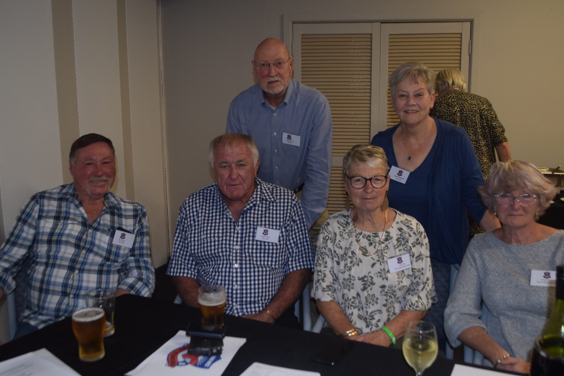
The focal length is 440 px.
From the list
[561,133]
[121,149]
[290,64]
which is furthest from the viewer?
[561,133]

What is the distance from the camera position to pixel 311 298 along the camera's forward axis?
2650 millimetres

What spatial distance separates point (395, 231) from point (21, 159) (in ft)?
7.62

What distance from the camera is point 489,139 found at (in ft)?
11.6

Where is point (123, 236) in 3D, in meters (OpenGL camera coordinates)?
(-0.78, -0.24, -2.19)

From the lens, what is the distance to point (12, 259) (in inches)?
82.8

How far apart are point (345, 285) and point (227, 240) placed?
2.01 ft

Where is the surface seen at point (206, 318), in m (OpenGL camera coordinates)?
(-0.26, -0.45, -1.53)

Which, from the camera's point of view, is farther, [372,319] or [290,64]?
[290,64]

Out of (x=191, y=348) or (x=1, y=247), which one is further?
(x=1, y=247)

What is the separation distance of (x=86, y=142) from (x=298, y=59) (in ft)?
10.4

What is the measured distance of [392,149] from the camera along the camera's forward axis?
7.99 feet

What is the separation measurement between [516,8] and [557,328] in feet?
14.9

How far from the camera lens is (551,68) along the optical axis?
4655 millimetres

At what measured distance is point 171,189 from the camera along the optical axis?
5.17m

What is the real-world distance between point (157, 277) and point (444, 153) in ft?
11.0

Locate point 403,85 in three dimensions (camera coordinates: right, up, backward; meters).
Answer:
(0.64, 0.54, -2.30)

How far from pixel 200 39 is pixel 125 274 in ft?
11.4

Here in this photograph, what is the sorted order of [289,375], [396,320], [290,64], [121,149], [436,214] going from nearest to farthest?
[289,375] < [396,320] < [436,214] < [290,64] < [121,149]

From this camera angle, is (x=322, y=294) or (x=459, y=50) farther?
(x=459, y=50)

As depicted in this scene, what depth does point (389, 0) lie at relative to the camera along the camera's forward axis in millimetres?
4734

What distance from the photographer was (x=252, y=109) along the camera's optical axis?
9.90 feet

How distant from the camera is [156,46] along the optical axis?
15.6ft
